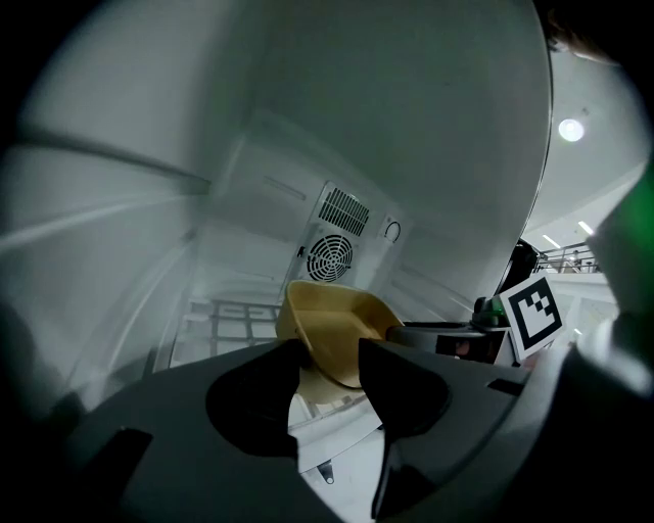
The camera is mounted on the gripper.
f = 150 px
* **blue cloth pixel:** Not in this picture
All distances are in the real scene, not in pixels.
* **point (315, 184) to point (464, 308) straight line:** 31.9 cm
* **tan container in view:** Yes
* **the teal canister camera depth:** Teal canister not found
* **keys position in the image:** Not in the image
